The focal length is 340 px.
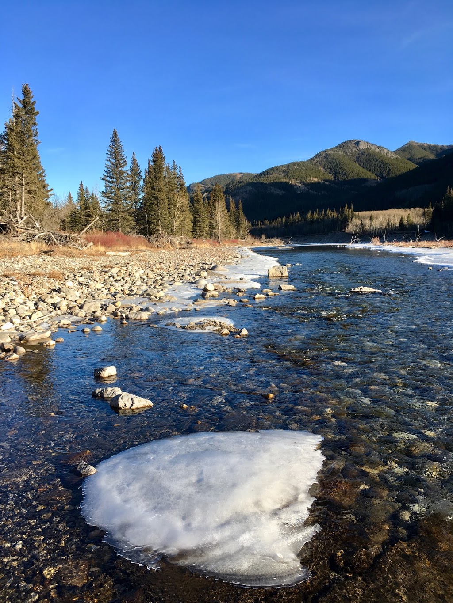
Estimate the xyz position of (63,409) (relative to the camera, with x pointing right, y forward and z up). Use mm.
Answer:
(-2132, 4496, -1421)

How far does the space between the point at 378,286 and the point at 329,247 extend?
63490 mm

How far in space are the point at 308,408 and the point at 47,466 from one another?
119 inches

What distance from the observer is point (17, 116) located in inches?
1271

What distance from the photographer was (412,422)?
13.1 ft

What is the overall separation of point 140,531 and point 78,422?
2040 mm

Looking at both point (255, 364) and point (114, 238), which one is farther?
point (114, 238)

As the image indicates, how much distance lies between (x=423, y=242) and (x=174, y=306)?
211 ft

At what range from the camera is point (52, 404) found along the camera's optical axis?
4641 mm

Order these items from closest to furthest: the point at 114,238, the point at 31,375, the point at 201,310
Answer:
the point at 31,375, the point at 201,310, the point at 114,238

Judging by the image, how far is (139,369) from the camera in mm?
5926

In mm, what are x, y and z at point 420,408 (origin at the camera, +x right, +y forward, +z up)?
(2430, 4305, -1344)

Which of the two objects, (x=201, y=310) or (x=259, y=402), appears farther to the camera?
(x=201, y=310)

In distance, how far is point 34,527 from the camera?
258cm

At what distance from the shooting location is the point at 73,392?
16.4 feet

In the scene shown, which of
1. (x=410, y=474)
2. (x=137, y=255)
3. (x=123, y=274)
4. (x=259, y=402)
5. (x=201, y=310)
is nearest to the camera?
(x=410, y=474)

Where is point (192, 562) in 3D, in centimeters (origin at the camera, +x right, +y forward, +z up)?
(-22, 224, -171)

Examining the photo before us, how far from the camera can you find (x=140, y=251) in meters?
31.9

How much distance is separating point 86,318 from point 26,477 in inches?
256

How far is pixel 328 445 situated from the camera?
142 inches

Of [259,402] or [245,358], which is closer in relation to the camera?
[259,402]

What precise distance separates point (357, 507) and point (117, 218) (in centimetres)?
4901

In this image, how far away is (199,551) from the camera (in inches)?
90.8
